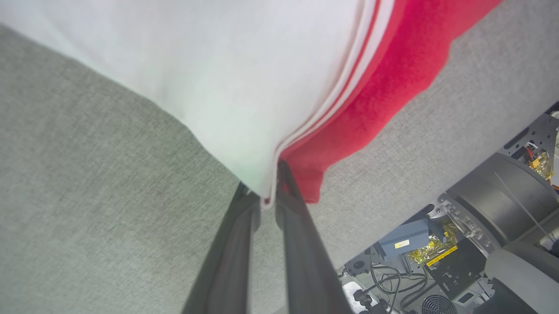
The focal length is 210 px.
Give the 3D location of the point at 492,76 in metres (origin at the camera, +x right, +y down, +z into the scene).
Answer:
(0.112, -0.039, 0.107)

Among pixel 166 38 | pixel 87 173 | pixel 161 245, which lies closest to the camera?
pixel 166 38

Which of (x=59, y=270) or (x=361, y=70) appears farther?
(x=59, y=270)

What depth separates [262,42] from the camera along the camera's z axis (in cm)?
8.5

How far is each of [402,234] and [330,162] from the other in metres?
0.43

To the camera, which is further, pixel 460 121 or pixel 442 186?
pixel 442 186

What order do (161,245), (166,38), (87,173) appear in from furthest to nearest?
(161,245) → (87,173) → (166,38)

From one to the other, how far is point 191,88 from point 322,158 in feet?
0.23

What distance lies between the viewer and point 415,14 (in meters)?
0.09

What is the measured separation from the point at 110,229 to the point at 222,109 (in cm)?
9.4

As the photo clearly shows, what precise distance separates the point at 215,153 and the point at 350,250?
4.83 inches

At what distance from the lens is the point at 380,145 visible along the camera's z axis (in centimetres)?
11.6

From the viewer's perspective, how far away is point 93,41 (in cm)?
7.5

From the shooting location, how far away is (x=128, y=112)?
0.298ft

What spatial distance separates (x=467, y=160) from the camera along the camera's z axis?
13.4 centimetres

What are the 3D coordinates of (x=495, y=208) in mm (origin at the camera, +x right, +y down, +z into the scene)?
(321, 85, 302)

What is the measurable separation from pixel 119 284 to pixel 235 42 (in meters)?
0.17

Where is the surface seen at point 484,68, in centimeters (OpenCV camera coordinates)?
(10.4, -4.2, 10.4)

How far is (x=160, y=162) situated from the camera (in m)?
0.10

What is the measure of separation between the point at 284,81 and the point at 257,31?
0.073 feet

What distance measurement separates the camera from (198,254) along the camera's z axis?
5.13 inches

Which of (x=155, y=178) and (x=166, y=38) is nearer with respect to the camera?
(x=166, y=38)

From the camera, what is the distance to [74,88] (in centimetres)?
8.5
